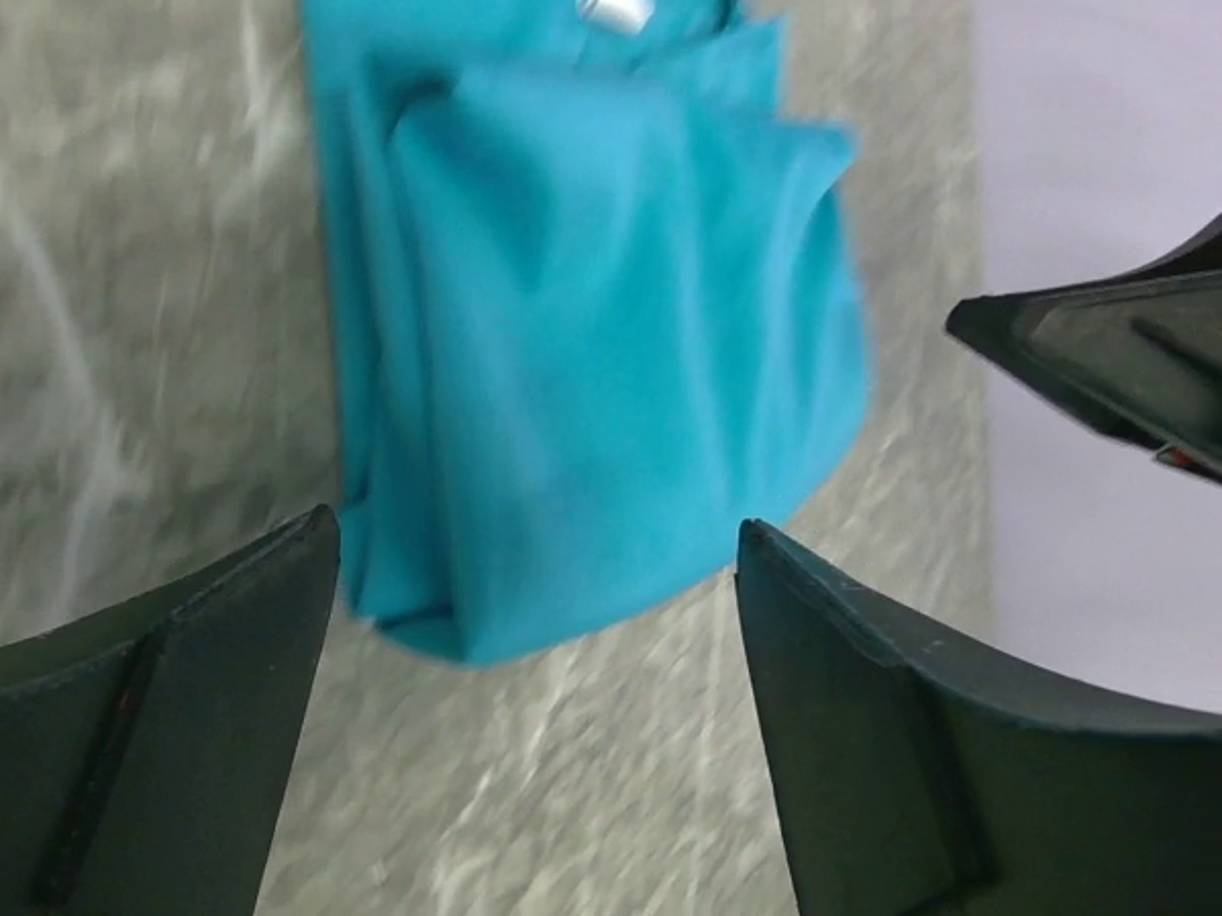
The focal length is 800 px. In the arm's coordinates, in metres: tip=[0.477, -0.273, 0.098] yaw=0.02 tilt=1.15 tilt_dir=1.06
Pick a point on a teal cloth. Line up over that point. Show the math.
Teal cloth: pixel (598, 317)
Going straight down, the gripper lands at: (432, 524)
Offset right in the picture ~ 0.058 m
Offset up in the picture ~ 0.053 m
Picture right, in the arm's axes = (cos(yaw), sin(yaw)) = (cos(0.02), sin(0.02)) = (1.000, 0.020)
Picture up, in the arm's axes = (-sin(yaw), cos(yaw)) = (-0.020, 1.000)
Move = offset right * picture right + offset up * picture up = 0.058 * (1.000, 0.020) + 0.053 * (-0.020, 1.000) = (0.057, 0.054) m
Goal = tip + move = (0.477, -0.273) + (0.057, 0.054) = (0.534, -0.219) m
Length of the move = sqrt(0.057**2 + 0.054**2) = 0.079 m
Already lined up (within 0.02 m)? 0.079 >= 0.02, so no
